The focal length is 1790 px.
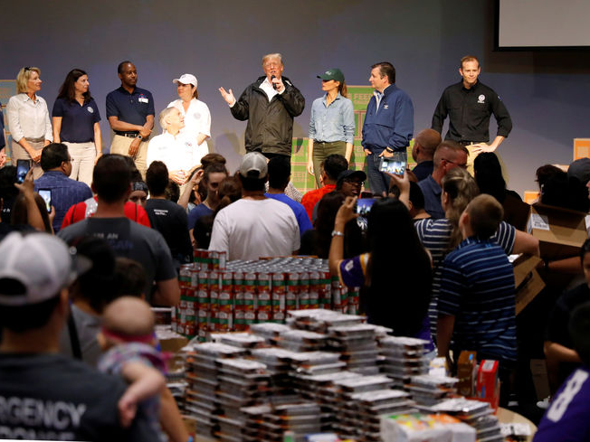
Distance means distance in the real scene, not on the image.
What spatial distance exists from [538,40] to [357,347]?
16.3m

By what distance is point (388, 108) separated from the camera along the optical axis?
1921 centimetres

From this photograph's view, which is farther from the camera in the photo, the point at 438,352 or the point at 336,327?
the point at 438,352

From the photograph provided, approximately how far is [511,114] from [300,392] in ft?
57.1

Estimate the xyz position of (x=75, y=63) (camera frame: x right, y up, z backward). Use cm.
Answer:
(-286, 205, -2332)

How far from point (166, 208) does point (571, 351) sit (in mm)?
3247

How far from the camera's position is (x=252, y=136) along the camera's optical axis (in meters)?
19.4

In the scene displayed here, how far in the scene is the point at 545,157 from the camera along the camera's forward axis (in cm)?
2317

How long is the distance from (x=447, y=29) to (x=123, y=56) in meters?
4.23

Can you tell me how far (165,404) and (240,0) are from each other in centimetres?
1849

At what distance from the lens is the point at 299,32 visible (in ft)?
76.6

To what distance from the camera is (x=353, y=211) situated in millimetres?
8573

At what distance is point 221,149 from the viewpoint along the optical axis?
23.4 meters

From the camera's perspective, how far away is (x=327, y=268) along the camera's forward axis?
807 centimetres

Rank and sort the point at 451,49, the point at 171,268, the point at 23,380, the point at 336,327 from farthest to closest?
the point at 451,49, the point at 171,268, the point at 336,327, the point at 23,380

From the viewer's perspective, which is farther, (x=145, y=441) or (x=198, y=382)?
(x=198, y=382)

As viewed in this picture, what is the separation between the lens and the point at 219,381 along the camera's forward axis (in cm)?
626

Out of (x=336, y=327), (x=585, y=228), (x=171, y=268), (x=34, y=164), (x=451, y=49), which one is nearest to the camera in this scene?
(x=336, y=327)

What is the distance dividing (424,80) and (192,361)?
1705 cm

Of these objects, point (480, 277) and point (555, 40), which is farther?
point (555, 40)

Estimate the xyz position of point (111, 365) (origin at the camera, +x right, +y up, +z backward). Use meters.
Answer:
(-0.43, -0.34, -4.18)

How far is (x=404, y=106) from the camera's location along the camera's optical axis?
18948 millimetres

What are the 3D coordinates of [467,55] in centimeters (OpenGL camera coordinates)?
(222, 213, -2302)
